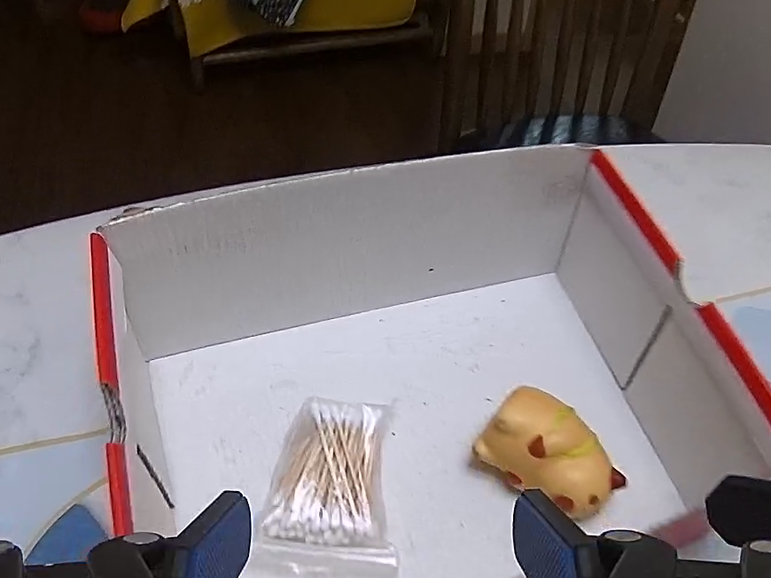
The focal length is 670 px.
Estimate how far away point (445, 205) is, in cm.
37.3
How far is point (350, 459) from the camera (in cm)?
32.4
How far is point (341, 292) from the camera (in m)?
0.393
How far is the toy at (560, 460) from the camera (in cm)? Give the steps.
Actual span ~ 7.0 cm
Endpoints: (495, 414), (609, 494)
Span in pixels = sqrt((609 - 495)**2 + (494 - 414)**2) = 139 px
Distance = focal length * actual span / span in pixels = 670 * 7.0 / 139 = 33.7 cm
